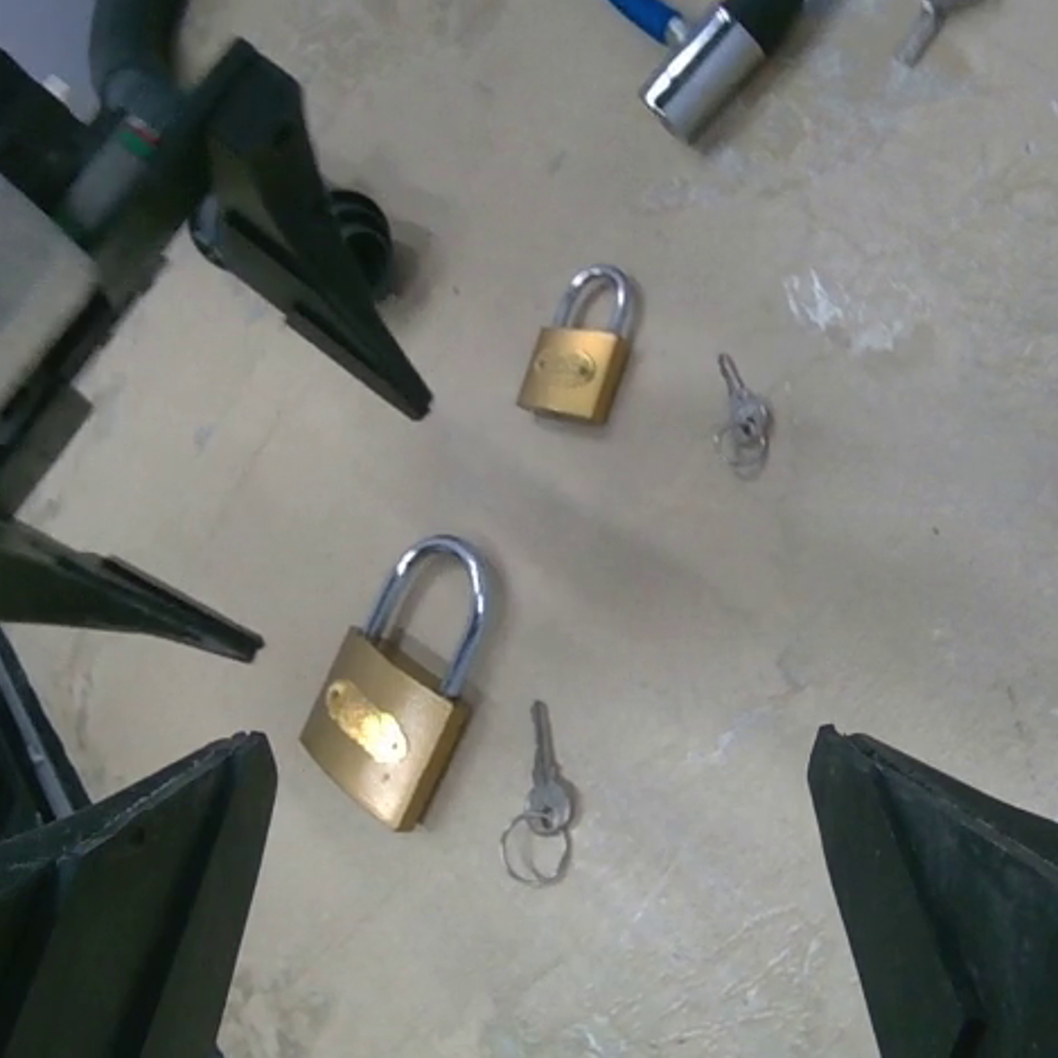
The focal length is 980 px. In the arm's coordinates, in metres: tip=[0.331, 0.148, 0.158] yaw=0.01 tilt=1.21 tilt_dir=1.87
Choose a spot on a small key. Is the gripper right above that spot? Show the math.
Small key: pixel (549, 799)
Going straight down, the gripper lands at: (880, 828)
Error right in the image ≈ -0.106 m
Error up in the image ≈ 0.015 m
Image right, in the arm's axes = (cos(yaw), sin(yaw)) = (cos(0.01), sin(0.01)) = (1.000, 0.010)
Image up, in the arm's axes = (-sin(yaw), cos(yaw)) = (-0.010, 1.000)
Move = error right × image right + error up × image up = -0.106 × (1.000, 0.010) + 0.015 × (-0.010, 1.000) = (-0.106, 0.014) m
New position = tip + move = (0.331, 0.148) + (-0.106, 0.014) = (0.225, 0.162) m
Length of the move = √((-0.106)² + 0.014²) = 0.107 m
Lined up (within 0.02 m)? 0.107 ≥ 0.02, so no
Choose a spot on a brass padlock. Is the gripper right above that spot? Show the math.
Brass padlock: pixel (382, 729)
Going straight down, the gripper lands at: (880, 828)
Error right in the image ≈ -0.171 m
Error up in the image ≈ 0.044 m
Image right, in the arm's axes = (cos(yaw), sin(yaw)) = (cos(0.01), sin(0.01)) = (1.000, 0.010)
Image up, in the arm's axes = (-sin(yaw), cos(yaw)) = (-0.010, 1.000)
Move = error right × image right + error up × image up = -0.171 × (1.000, 0.010) + 0.044 × (-0.010, 1.000) = (-0.171, 0.042) m
New position = tip + move = (0.331, 0.148) + (-0.171, 0.042) = (0.160, 0.190) m
Length of the move = √((-0.171)² + 0.042²) = 0.176 m
Lined up (within 0.02 m)? 0.176 ≥ 0.02, so no
